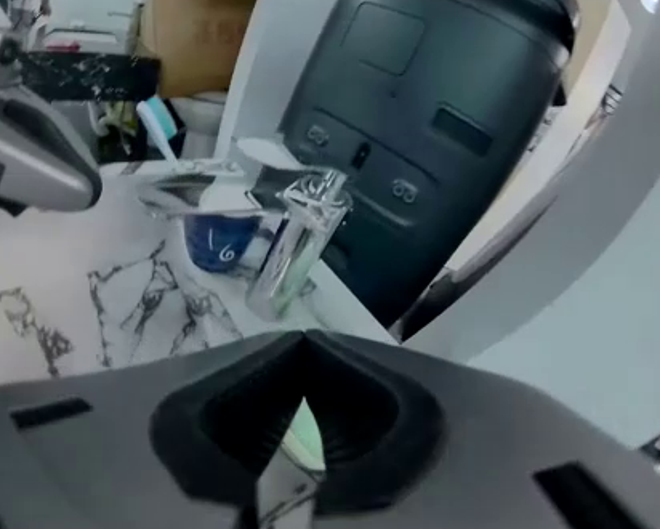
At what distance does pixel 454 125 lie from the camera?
37.0cm

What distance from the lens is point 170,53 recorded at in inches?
19.38

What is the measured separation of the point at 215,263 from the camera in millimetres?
230

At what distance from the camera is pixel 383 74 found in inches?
14.58

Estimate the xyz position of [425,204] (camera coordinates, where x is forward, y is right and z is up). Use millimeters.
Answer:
(467, 195, 115)

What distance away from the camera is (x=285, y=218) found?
0.604ft

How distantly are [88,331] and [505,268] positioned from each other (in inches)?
22.27

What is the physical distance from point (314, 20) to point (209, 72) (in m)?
0.429

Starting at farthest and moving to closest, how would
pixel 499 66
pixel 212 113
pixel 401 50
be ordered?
pixel 212 113 → pixel 401 50 → pixel 499 66

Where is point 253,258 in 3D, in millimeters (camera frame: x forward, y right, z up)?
(264, -85, 5)

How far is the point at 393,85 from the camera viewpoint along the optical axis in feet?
1.227

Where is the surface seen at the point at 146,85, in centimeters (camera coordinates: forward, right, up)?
(47.1, -55.2, 51.5)

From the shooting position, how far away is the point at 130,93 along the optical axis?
45.6 centimetres

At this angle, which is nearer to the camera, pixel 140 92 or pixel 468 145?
pixel 468 145

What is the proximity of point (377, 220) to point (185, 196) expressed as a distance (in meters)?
0.451

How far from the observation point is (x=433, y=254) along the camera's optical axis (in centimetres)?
53.4

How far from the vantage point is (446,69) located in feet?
1.060

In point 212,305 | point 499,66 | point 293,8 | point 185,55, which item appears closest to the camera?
point 212,305

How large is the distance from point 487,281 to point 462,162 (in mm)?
218

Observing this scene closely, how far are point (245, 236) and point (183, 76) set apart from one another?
833 mm

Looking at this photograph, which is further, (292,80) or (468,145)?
(292,80)

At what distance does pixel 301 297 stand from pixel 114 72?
0.796 m
